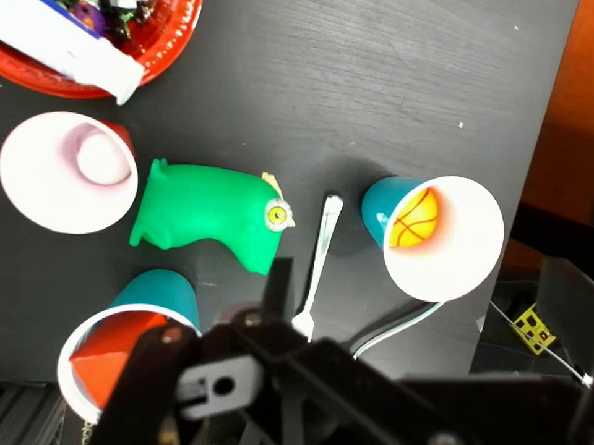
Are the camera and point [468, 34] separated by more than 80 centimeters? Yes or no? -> no
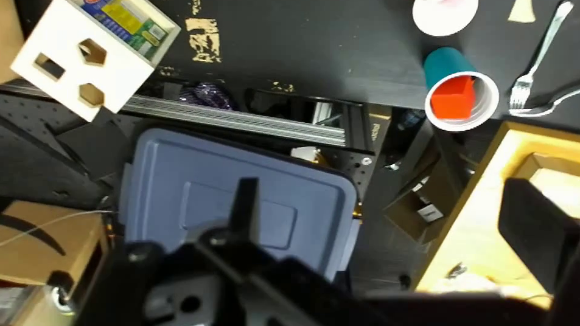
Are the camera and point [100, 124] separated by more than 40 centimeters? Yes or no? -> yes
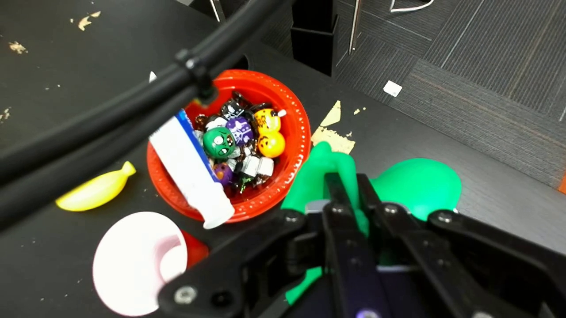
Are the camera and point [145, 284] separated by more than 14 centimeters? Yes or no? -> yes
